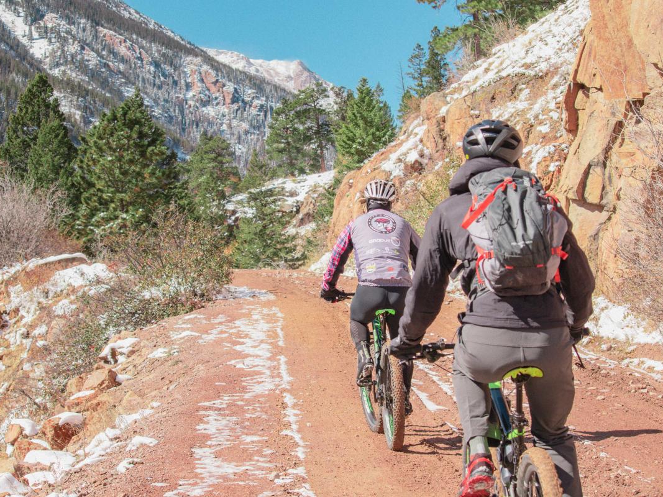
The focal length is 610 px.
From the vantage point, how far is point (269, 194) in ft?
112

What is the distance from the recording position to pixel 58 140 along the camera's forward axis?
40.6 m

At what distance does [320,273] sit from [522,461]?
2018cm

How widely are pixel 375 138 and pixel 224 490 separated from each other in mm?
35430

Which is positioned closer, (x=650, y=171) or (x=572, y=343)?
(x=572, y=343)

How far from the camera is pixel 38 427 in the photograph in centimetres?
819

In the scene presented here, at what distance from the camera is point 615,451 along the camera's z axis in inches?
194

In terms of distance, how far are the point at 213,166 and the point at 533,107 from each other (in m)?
43.3

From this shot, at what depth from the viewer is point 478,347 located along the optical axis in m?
2.65

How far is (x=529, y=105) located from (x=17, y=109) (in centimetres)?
3992

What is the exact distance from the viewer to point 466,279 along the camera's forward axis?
2.86 metres

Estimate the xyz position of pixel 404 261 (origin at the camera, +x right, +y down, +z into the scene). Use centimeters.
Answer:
(65, 11, 540)

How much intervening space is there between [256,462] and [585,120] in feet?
34.9

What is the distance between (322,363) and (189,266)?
5.82 m

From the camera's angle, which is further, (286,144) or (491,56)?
(286,144)

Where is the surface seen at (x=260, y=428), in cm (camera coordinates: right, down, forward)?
(-67, 170, 578)

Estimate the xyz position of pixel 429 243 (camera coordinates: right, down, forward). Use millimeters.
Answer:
(478, -23, 2976)

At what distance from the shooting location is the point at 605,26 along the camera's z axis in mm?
11418

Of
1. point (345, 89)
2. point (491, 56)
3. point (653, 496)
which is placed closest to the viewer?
point (653, 496)

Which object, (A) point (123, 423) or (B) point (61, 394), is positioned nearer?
(A) point (123, 423)

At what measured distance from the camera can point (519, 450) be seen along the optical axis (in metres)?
2.77

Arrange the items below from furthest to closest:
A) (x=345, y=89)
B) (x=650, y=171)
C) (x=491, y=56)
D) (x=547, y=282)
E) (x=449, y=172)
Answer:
(x=345, y=89), (x=491, y=56), (x=449, y=172), (x=650, y=171), (x=547, y=282)

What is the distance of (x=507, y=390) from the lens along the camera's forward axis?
636 cm
